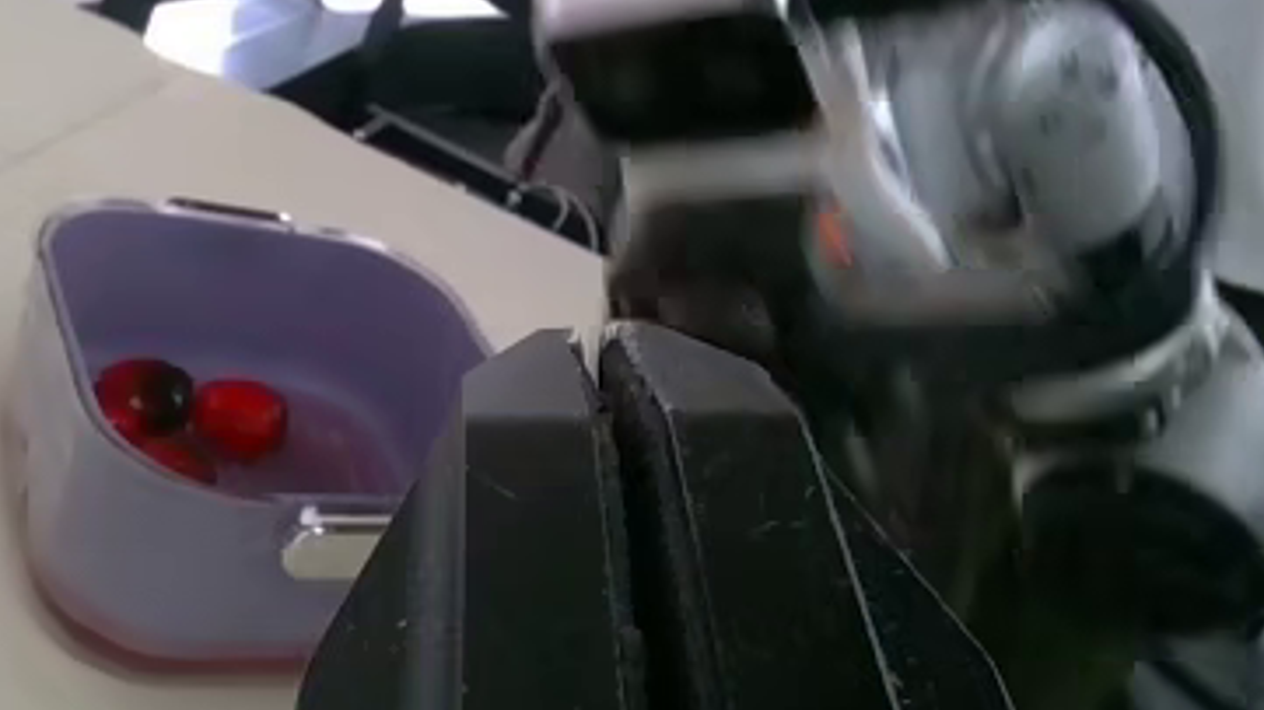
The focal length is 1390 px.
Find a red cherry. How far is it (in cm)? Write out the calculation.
Position in the image: (239, 417)
Opposite edges: (194, 421), (285, 421)
Span in the image = 285 - 194 = 91 px
Real span ~ 2.9 cm
Depth = focal length * real span / span in the image = 1390 * 2.9 / 91 = 44.3 cm
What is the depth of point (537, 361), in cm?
8.4
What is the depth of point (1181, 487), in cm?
33.4
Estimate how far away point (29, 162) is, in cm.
59.2
